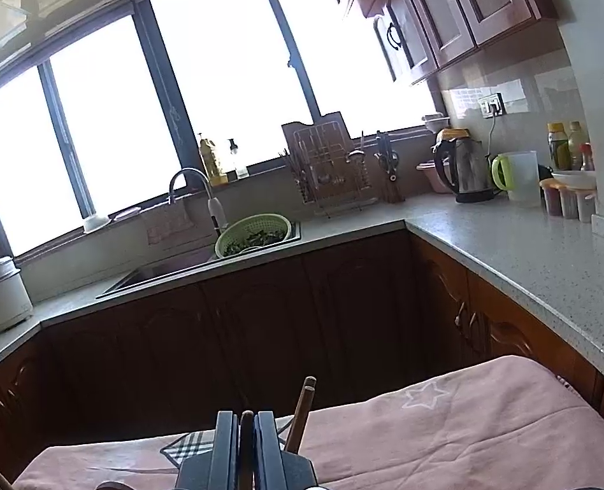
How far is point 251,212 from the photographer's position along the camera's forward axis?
2007 millimetres

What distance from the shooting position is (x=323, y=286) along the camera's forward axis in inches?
56.13

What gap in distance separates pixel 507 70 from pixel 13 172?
2.92m

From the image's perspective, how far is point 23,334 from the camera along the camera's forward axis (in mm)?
1267

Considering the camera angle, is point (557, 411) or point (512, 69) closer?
point (557, 411)

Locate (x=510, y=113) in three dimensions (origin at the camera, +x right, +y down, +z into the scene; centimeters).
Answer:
(89.0, -59.0, 143.6)

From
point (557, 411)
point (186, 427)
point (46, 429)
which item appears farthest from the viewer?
point (186, 427)

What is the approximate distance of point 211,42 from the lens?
213.4 cm

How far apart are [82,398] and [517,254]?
69.15 inches

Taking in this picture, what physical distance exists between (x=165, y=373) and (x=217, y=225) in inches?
30.33

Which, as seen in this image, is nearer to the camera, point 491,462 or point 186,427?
point 491,462

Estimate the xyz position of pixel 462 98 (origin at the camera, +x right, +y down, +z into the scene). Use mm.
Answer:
(860, -804, 1868)

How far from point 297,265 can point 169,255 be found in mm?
953

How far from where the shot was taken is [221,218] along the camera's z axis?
1913 mm

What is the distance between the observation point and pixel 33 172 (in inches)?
86.33

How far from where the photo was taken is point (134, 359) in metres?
1.45

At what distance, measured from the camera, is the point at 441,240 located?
0.95 metres

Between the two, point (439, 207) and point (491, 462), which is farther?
point (439, 207)

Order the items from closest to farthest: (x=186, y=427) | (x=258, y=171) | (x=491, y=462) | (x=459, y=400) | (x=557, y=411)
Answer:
(x=491, y=462) → (x=557, y=411) → (x=459, y=400) → (x=186, y=427) → (x=258, y=171)

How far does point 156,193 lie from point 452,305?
185.1 centimetres

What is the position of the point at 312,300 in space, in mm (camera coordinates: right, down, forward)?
(39, 203, 1436)

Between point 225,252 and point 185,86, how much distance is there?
1159mm

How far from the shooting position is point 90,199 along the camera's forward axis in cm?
225.5
